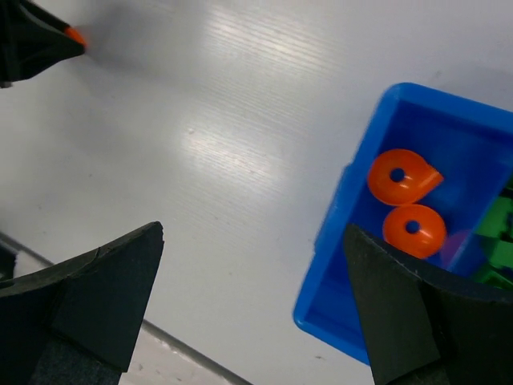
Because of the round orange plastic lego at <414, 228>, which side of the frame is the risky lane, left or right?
Right

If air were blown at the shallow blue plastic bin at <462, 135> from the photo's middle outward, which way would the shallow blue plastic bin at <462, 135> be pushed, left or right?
Right

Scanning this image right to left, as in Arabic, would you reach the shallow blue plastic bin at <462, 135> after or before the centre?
Before

